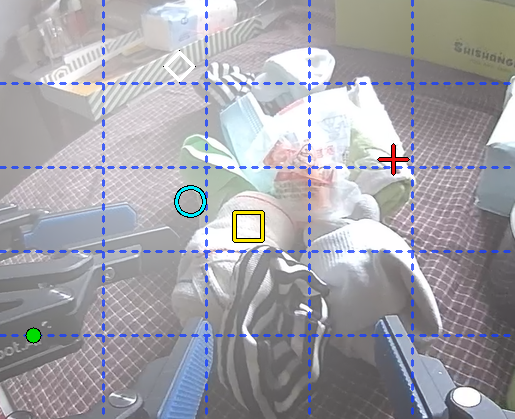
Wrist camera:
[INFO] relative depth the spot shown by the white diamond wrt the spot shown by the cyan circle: 0.215m.
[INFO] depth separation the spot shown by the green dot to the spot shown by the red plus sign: 0.122m.
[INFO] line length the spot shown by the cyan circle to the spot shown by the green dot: 0.198m.
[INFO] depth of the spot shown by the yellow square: 0.190m.
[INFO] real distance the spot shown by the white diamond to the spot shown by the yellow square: 0.387m.
